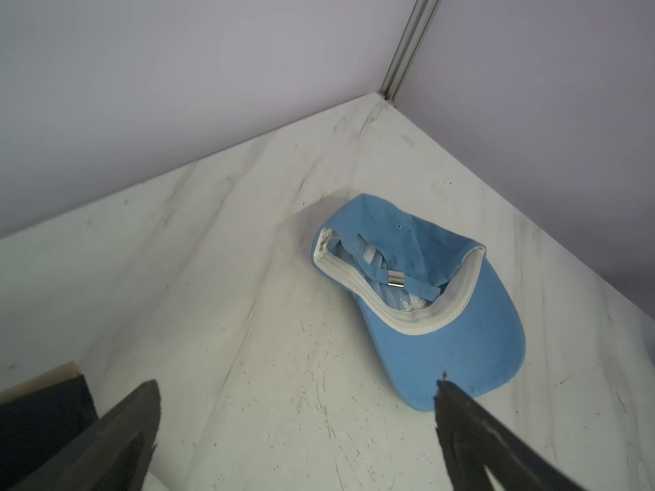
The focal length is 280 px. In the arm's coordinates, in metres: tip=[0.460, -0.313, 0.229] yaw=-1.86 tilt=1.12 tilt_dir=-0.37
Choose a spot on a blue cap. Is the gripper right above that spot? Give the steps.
Blue cap: pixel (445, 352)
Going straight down, the gripper lands at: (263, 438)
Gap right in the image ≈ 0.199 m
Gap up in the image ≈ 0.077 m
Image right, in the arm's axes = (cos(yaw), sin(yaw)) = (cos(-1.86), sin(-1.86)) = (-0.285, -0.958)
Image up, in the arm's axes = (-sin(yaw), cos(yaw)) = (0.958, -0.285)
Move = gap right · image right + gap up · image up = 0.199 · (-0.285, -0.958) + 0.077 · (0.958, -0.285) = (0.017, -0.213) m
Target = tip + move = (0.460, -0.313) + (0.017, -0.213) = (0.477, -0.526) m
Length of the move = √(0.017² + (-0.213)²) = 0.214 m
Lined up (within 0.02 m)? 0.214 ≥ 0.02, so no
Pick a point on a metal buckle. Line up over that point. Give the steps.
Metal buckle: pixel (396, 279)
Going straight down, the gripper lands at: (263, 438)
Gap right in the image ≈ 0.156 m
Gap up in the image ≈ 0.160 m
Image right, in the arm's axes = (cos(yaw), sin(yaw)) = (cos(-1.86), sin(-1.86)) = (-0.285, -0.958)
Image up, in the arm's axes = (-sin(yaw), cos(yaw)) = (0.958, -0.285)
Move = gap right · image right + gap up · image up = 0.156 · (-0.285, -0.958) + 0.160 · (0.958, -0.285) = (0.109, -0.195) m
Target = tip + move = (0.460, -0.313) + (0.109, -0.195) = (0.569, -0.508) m
Length of the move = √(0.109² + (-0.195)²) = 0.223 m
Lined up before moving (within 0.02 m)? 0.223 ≥ 0.02, so no
